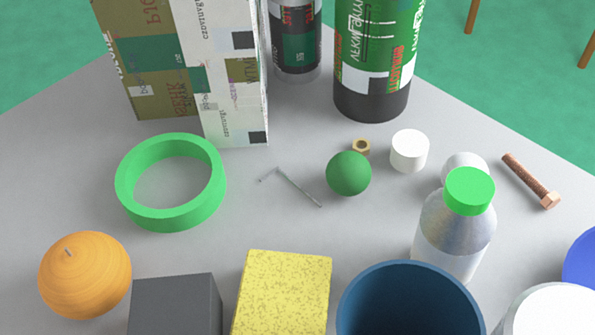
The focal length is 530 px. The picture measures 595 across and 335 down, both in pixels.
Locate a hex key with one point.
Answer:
(293, 183)

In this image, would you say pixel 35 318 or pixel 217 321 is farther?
pixel 35 318

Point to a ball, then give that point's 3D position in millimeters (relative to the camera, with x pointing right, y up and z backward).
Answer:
(348, 173), at (42, -5, -441)

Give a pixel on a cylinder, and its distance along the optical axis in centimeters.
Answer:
(409, 151), 46.8 centimeters

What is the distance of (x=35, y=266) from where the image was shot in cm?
43.9

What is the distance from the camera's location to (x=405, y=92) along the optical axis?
50.7 cm

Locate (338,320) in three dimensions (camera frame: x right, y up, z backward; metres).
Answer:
(0.023, -0.084, -0.294)

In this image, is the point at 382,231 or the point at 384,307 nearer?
the point at 384,307

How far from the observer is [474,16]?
70.42 inches

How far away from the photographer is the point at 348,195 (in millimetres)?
453

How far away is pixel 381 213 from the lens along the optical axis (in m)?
0.459

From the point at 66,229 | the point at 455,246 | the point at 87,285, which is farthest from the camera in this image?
the point at 66,229

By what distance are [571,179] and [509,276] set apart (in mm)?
121

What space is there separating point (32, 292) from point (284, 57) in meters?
0.308

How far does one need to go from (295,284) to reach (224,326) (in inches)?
2.57

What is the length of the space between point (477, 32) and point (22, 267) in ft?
5.711

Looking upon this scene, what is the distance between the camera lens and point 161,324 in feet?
1.144

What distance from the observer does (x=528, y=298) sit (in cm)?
29.2

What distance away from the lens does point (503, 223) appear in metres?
0.448

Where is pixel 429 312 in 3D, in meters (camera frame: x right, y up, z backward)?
(0.084, -0.092, -0.339)
